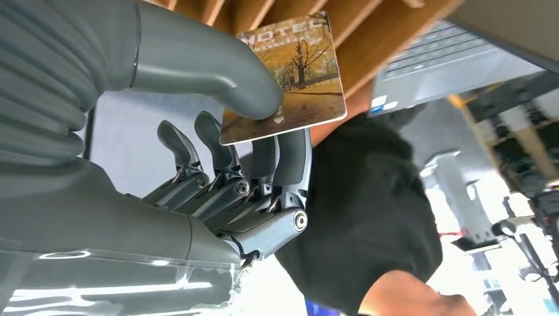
depth of the surface at (525, 244)
I need it in metres. Return JSON.
=> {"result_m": 1.34}
depth of the surface at (558, 216)
I need it in metres. Return JSON.
=> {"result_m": 1.25}
depth of the surface at (512, 236)
I need it in metres. Return JSON.
=> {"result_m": 1.36}
The surface at (558, 216) is how far from the surface at (525, 244)? I need it in metres. Return JSON.
=> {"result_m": 0.19}
